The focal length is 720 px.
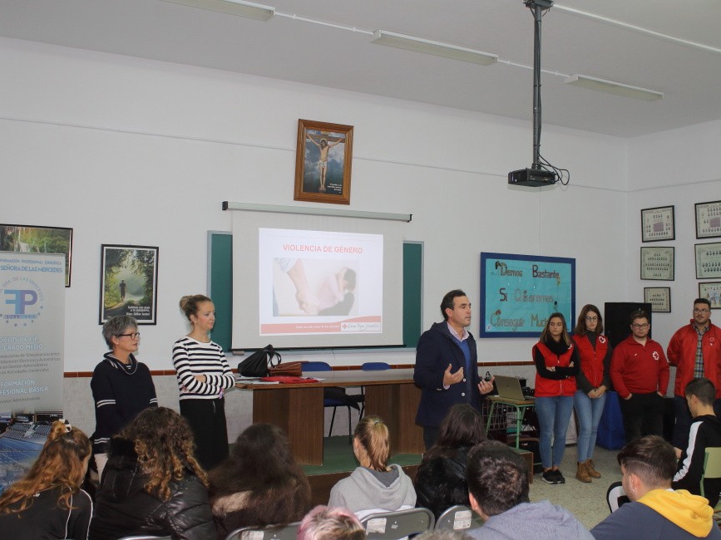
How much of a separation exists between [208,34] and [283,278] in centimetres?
227

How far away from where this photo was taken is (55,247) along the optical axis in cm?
580

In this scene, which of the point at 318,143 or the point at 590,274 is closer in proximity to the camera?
the point at 318,143

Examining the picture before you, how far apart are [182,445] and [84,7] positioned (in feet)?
12.2

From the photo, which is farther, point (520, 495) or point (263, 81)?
point (263, 81)

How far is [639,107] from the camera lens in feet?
24.3

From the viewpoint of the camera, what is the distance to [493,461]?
2.19 m

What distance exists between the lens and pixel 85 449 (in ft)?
8.86

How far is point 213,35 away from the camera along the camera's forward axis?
5581mm

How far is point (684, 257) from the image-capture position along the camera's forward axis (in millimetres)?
8130

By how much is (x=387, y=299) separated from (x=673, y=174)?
3771 millimetres

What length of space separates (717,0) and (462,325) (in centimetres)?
274

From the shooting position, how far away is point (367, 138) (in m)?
7.13

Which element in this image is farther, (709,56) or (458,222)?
(458,222)

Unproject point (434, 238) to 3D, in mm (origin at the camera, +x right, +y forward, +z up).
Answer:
(773, 7513, 326)

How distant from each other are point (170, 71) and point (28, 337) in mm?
2595

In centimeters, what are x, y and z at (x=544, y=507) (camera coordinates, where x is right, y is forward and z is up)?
(53, 205, -68)

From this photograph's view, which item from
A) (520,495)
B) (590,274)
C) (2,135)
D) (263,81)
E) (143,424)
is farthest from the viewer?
(590,274)

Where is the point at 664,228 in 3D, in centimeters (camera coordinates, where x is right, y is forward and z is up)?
(354, 835, 48)

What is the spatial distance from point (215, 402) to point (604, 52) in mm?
4114

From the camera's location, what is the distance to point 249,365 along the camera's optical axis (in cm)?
573

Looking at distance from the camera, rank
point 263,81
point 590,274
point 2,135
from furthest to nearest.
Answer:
point 590,274 > point 263,81 > point 2,135

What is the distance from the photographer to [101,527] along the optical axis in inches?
103
